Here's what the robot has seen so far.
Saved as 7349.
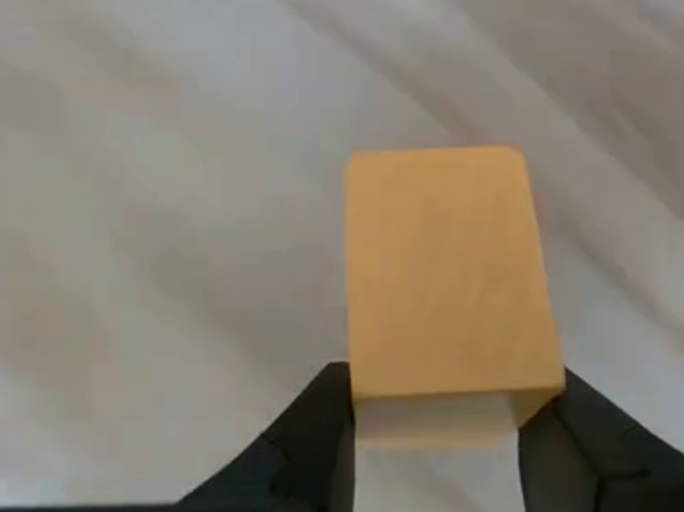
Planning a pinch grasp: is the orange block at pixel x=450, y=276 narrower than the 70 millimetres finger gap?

Yes.

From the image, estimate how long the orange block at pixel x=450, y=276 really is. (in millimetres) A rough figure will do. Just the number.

54

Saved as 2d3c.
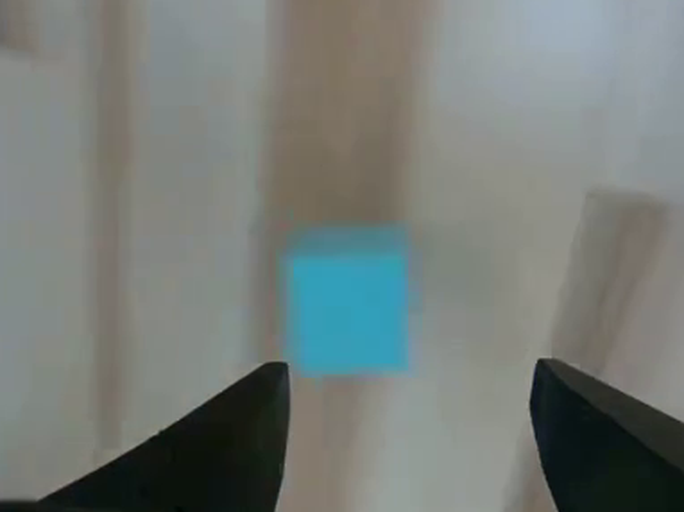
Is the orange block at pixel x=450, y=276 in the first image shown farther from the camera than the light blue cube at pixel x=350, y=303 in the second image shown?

No.

